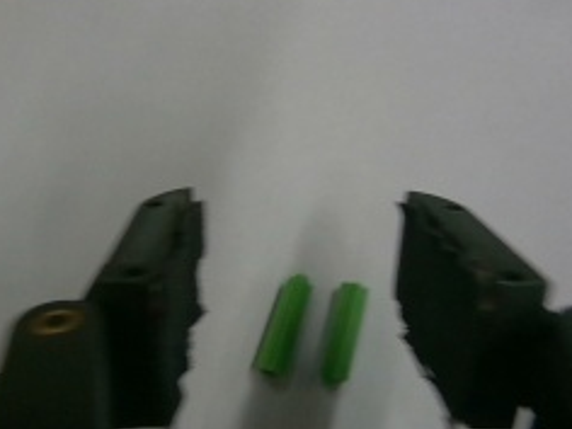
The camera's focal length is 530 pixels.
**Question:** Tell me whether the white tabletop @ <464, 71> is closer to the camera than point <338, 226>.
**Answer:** nope

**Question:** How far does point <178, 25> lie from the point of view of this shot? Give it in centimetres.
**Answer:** ~16.8 centimetres

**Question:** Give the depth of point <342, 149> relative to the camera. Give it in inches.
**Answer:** ~6.1 inches

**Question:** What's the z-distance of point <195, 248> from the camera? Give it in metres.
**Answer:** ~0.100 metres

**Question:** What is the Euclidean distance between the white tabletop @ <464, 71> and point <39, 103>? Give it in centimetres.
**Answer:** ~13.1 centimetres

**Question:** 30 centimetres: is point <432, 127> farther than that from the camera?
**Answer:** nope

